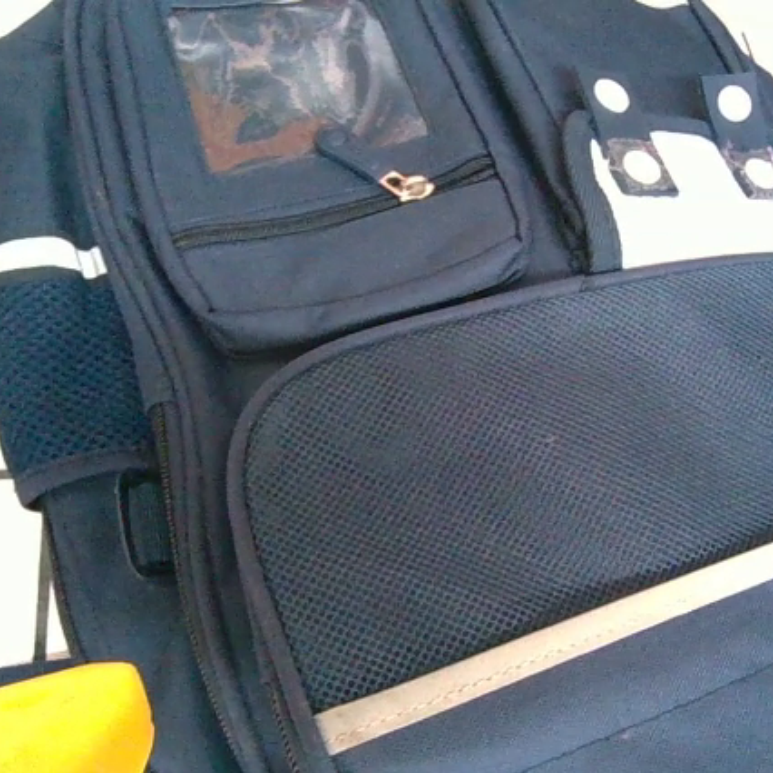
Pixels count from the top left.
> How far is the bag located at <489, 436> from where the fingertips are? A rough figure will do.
11 centimetres
